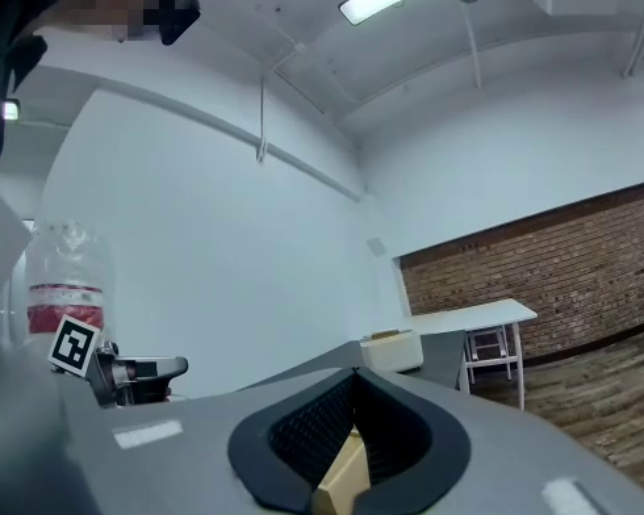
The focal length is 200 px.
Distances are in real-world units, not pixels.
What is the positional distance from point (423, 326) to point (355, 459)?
1.23 m

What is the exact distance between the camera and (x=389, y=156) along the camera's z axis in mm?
2122

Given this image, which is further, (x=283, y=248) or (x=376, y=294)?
(x=376, y=294)

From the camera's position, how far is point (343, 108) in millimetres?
2051

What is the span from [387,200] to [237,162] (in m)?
1.57

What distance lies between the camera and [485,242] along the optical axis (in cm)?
148.6

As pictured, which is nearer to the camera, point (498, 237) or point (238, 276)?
point (238, 276)

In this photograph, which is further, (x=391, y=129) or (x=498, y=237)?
(x=391, y=129)

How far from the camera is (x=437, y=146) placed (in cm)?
175.5

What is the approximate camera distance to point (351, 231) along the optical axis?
1.84m

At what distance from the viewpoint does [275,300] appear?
101.2 cm

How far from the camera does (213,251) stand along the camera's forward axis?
33.73 inches

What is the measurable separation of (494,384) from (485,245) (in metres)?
1.30

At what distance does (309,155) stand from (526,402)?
8.243ft

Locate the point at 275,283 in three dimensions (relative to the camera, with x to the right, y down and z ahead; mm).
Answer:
(-247, 132, 1048)

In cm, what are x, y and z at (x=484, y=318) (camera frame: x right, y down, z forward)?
(94.9, 35.2, 89.2)

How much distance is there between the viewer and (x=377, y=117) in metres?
2.11

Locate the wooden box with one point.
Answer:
(342,480)
